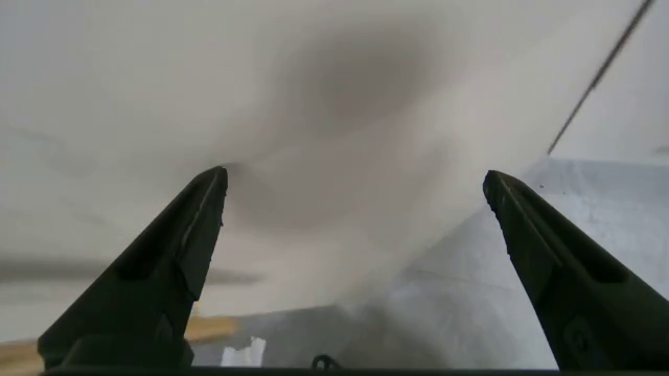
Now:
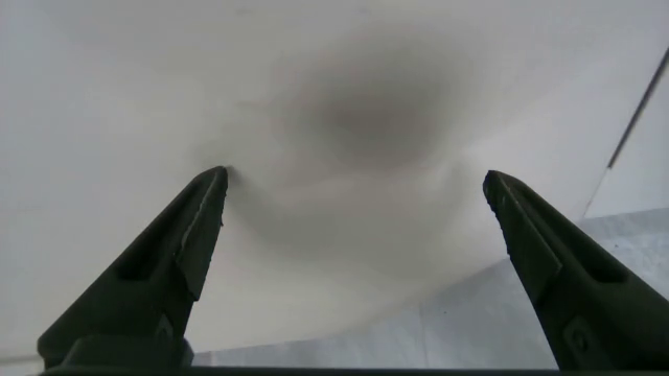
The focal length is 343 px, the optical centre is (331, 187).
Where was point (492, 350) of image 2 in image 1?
[432, 251]
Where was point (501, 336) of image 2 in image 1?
[443, 242]
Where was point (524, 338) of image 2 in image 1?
[460, 247]
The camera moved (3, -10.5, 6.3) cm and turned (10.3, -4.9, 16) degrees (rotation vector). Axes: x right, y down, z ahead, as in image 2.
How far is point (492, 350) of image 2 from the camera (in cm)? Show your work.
Same point in image 1: (432, 251)
Lens distortion: small
Without the rotation = (432, 251) rotated by (-10.3, 4.9, -16) degrees = (494, 282)
Disparity in y = 282 − 350 = -68 px
Pixels from centre = 282 − 187 = 95 px
Depth = (focal length × move down − pixels from centre × move ahead) ÷ disparity = (343 × (-10.5) − 95 × 6.3) ÷ (-68) = (-3601.5 − 598.5) ÷ (-68) = -4200 ÷ (-68) = 61.8 cm
